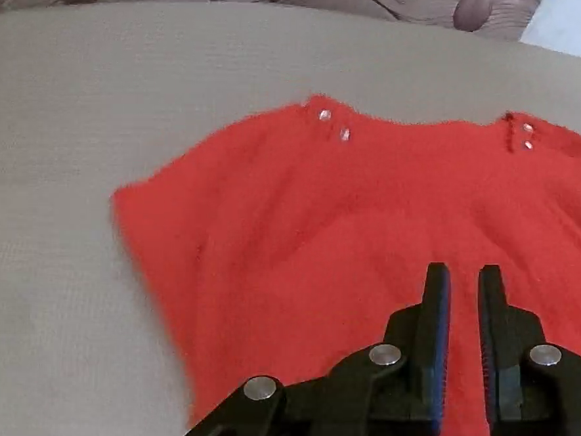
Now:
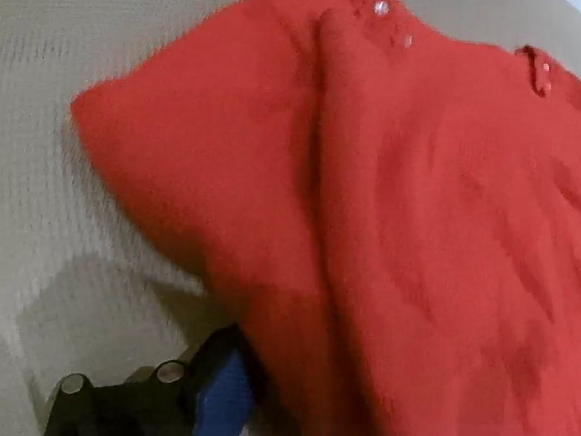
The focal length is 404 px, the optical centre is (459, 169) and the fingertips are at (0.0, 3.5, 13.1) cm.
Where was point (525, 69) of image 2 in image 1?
[500, 134]
